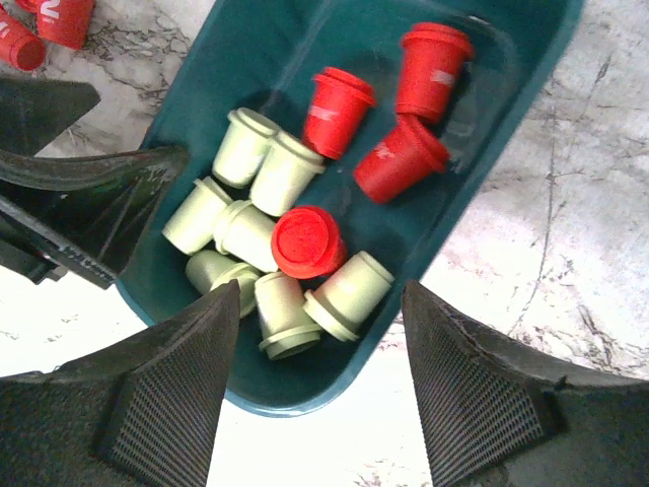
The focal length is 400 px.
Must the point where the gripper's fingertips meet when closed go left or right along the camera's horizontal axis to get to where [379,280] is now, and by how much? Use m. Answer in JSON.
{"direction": "right", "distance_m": 0.034}

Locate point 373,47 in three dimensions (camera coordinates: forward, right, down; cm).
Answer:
(24.9, 3.0, -12.5)

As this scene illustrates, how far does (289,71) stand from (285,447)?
256 millimetres

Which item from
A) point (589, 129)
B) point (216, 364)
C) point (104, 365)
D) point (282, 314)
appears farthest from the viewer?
point (589, 129)

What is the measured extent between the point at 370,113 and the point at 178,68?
13.4cm

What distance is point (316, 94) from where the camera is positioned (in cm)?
22.5

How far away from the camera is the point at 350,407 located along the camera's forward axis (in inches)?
10.69

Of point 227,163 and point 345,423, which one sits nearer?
point 227,163

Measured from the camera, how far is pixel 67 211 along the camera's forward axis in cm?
17.0

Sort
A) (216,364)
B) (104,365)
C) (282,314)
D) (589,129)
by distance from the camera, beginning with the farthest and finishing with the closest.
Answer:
(589,129) > (282,314) > (216,364) > (104,365)

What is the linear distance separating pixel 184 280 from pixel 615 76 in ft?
0.957

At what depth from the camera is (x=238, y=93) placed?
237 millimetres

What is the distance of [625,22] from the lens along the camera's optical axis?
237 mm

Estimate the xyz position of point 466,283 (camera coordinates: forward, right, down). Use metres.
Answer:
(0.258, 0.091, 0.024)

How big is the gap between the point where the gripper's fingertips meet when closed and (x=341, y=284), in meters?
0.069

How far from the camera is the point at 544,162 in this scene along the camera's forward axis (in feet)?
0.811

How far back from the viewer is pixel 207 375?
0.108 meters

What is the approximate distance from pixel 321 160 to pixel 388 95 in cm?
6.3

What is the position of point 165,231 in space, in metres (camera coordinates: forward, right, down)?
(0.238, -0.096, -0.008)

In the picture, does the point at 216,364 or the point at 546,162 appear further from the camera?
the point at 546,162

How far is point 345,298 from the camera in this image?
0.215 meters

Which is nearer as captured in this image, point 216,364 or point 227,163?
point 216,364

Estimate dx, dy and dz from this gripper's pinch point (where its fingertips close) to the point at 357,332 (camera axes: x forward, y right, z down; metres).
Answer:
(0.074, 0.023, 0.030)

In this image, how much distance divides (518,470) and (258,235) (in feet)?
0.610

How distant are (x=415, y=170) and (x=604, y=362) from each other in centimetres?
17.6

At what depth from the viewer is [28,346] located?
295 millimetres

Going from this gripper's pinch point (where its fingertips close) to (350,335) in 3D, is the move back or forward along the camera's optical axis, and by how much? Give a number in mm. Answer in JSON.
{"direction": "forward", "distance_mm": 65}
